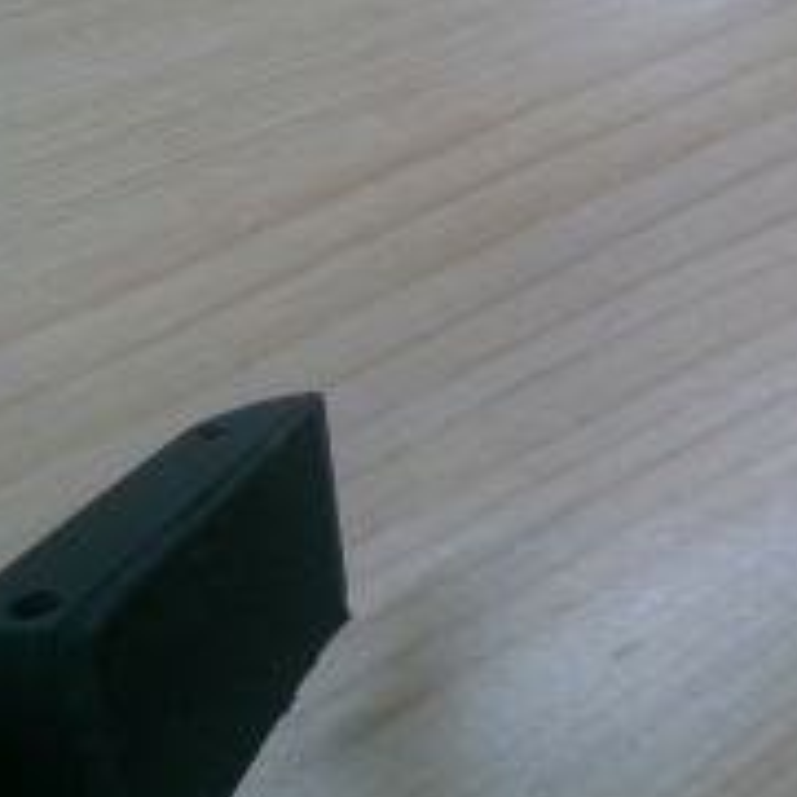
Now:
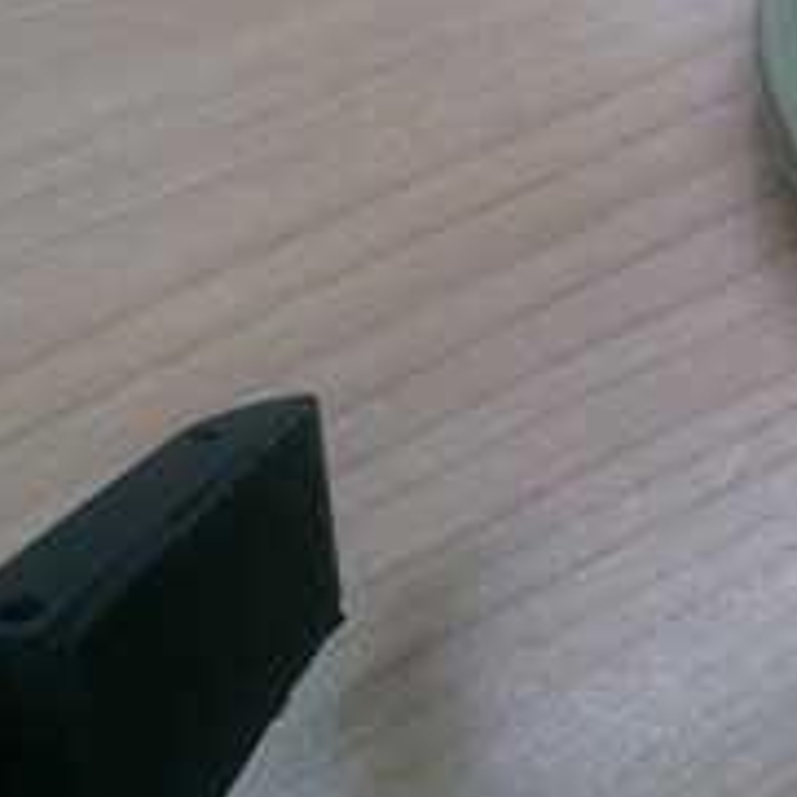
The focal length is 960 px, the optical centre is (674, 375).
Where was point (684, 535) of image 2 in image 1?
[791, 414]
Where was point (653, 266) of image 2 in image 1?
[746, 191]
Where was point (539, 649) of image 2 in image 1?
[673, 507]
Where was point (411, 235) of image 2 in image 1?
[526, 160]
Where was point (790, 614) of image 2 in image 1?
out of view
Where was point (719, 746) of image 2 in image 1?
out of view
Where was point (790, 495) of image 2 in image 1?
out of view
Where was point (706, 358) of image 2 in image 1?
out of view
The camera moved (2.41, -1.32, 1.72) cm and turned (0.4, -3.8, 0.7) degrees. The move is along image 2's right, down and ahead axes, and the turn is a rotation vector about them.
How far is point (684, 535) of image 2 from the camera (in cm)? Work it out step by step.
In image 1: (791, 414)
Lens distortion: small
With the camera's turn undone = (791, 414) rotated by (-0.4, 3.8, -0.7) degrees = (857, 419)
Shift in x = 857 - 684 = 173 px
Pixels from centre = 857 - 674 = 183 px
Depth = (focal length * move right - pixels from centre * move ahead) / shift = (960 * 2.41 - 183 * 1.72) / 173 = (2313.6 - 314.76) / 173 = 1998.84 / 173 = 11.6 cm
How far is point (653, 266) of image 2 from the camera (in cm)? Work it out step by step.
In image 1: (746, 191)
Lens distortion: small
With the camera's turn undone = (746, 191) rotated by (-0.4, 3.8, -0.7) degrees = (808, 195)
Shift in x = 808 - 653 = 155 px
Pixels from centre = 808 - 674 = 134 px
Depth = (focal length * move right - pixels from centre * move ahead) / shift = (960 * 2.41 - 134 * 1.72) / 155 = (2313.6 - 230.48) / 155 = 2083.12 / 155 = 13.4 cm
